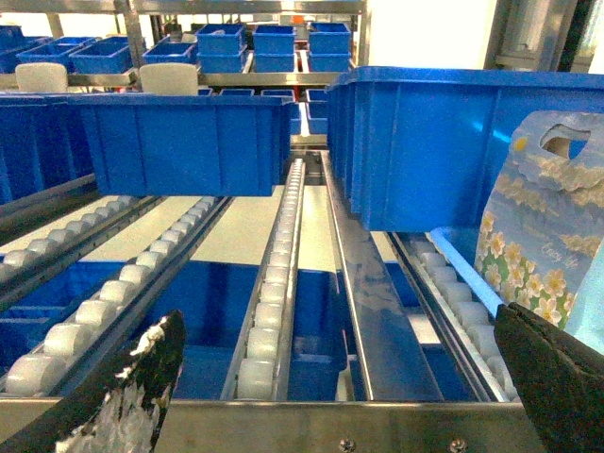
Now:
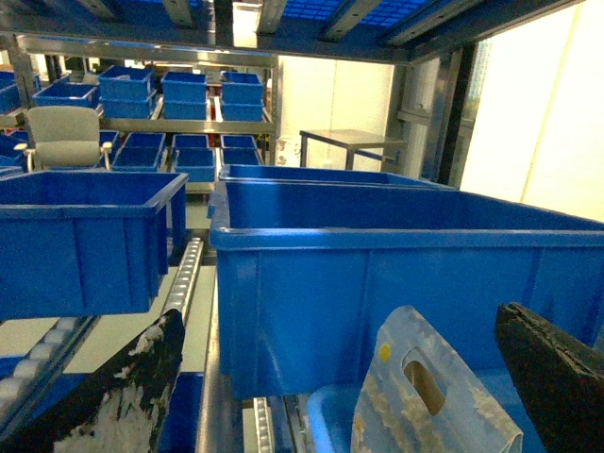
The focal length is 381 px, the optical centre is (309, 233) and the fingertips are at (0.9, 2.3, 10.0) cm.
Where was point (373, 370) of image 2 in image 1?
[507, 165]
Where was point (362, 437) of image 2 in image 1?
[492, 227]
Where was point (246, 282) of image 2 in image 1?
[384, 118]
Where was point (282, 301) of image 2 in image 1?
[414, 138]
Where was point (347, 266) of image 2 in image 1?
[476, 107]
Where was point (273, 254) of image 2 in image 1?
[409, 90]
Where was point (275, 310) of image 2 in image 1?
[407, 147]
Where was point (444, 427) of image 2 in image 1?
[588, 155]
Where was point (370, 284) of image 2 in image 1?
[494, 130]
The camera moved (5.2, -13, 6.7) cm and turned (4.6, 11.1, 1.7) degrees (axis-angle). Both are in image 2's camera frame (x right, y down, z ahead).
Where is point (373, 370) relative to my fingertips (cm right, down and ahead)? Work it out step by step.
Same point in image 1: (507, 165)
Lens distortion: small
Without the rotation = (507, 165) rotated by (-4.6, -11.1, -1.7) degrees = (418, 196)
Parallax in y = 196 - 370 = -174 px
Pixels from centre = 196 - 233 = -37 px
Depth = (focal length * move down - pixels from centre * move ahead) / parallax = (381 * (-13) - (-37) * 6.7) / (-174) = (-4953 - (-247.9)) / (-174) = -4705.1 / (-174) = 27.0 cm
Right of the camera = (x - centre x) * depth / focal length = (373 - 309) * 27.0 / 381 = 4.5 cm
Down from the camera = (y - centre y) * depth / focal length = (370 - 233) * 27.0 / 381 = 9.7 cm
Offset = (right, down, depth) - fingertips = (4.5, 9.7, 27.0) - (0.9, 2.3, 10.0) = (3.6, 7.4, 17.0) cm
Would the fingertips close on that exact spot? no
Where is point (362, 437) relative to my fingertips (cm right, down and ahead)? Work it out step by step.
Same point in image 1: (492, 227)
Lens distortion: small
Without the rotation = (492, 227) rotated by (-4.6, -11.1, -1.7) degrees = (408, 253)
Parallax in y = 253 - 437 = -184 px
Pixels from centre = 253 - 233 = 20 px
Depth = (focal length * move down - pixels from centre * move ahead) / parallax = (381 * (-13) - 20 * 6.7) / (-184) = (-4953 - 134) / (-184) = -5087 / (-184) = 27.6 cm
Right of the camera: about 3.9 cm
Down from the camera: about 15.0 cm
Offset = (right, down, depth) - fingertips = (3.9, 15.0, 27.6) - (0.9, 2.3, 10.0) = (3.0, 12.7, 17.6) cm
Would the fingertips close on that exact spot? no
